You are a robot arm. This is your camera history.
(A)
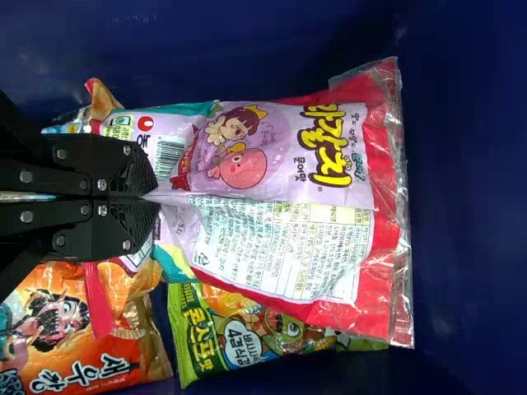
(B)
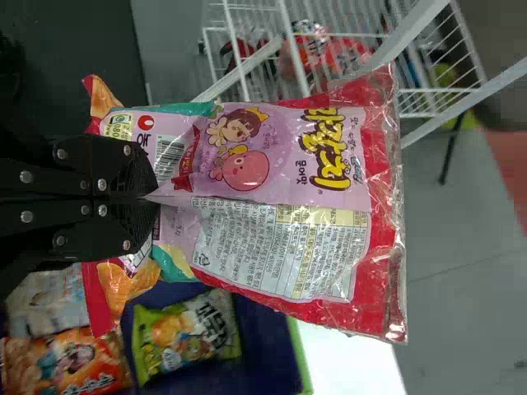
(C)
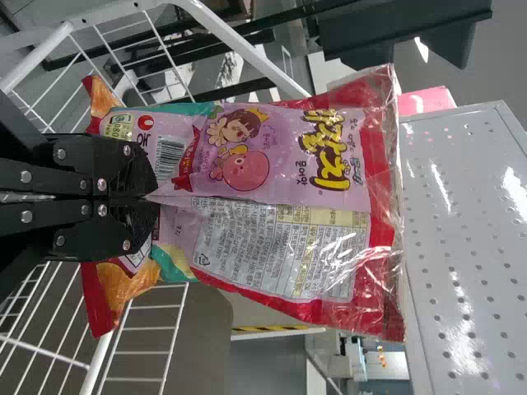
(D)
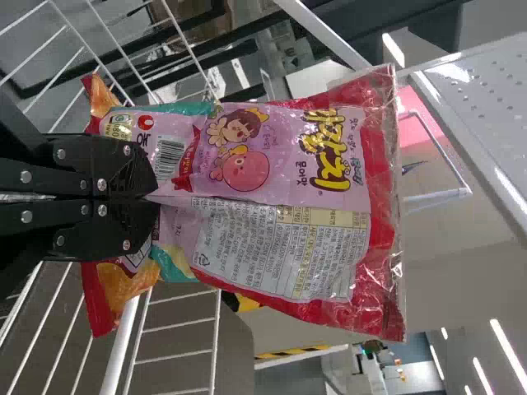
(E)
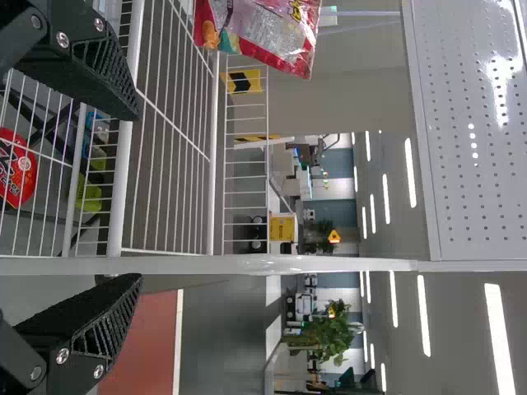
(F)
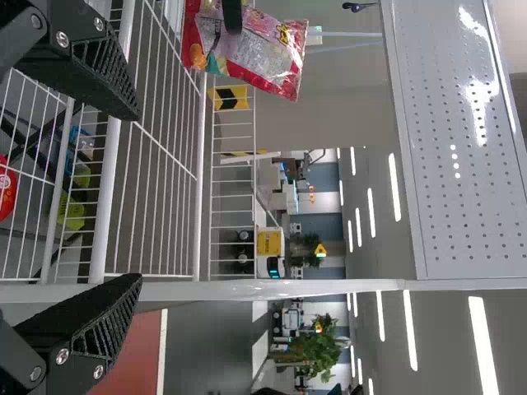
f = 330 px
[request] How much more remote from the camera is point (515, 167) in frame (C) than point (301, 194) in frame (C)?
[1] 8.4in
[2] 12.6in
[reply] 1
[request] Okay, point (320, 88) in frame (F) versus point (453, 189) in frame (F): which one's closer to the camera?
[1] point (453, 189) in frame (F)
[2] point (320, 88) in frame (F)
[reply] 1
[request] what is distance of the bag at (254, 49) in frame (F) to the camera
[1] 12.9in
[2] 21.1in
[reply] 2
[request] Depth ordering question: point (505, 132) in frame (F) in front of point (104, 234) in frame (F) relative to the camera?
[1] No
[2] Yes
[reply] 1
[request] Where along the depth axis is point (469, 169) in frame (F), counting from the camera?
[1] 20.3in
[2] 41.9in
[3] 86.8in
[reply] 1
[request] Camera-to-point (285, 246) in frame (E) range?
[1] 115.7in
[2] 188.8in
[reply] 2
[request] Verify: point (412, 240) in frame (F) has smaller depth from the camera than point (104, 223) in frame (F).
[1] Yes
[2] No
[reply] 2
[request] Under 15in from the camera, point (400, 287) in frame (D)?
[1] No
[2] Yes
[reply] 2
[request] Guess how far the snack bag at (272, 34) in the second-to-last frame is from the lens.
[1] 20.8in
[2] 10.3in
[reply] 1
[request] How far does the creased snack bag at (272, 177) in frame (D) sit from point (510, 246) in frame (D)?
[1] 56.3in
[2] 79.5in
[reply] 1
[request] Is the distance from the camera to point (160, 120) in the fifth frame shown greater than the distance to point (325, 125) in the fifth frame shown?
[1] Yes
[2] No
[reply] 2
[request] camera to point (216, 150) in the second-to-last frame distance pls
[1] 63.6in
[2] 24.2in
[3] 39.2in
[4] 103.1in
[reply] 2
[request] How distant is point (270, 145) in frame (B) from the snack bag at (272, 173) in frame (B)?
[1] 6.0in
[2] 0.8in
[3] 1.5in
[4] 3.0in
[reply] 2
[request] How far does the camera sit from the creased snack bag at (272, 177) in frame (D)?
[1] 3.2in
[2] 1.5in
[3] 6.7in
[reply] 3
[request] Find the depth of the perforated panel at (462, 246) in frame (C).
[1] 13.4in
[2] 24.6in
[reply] 1
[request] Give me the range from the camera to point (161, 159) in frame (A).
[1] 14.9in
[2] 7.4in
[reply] 2
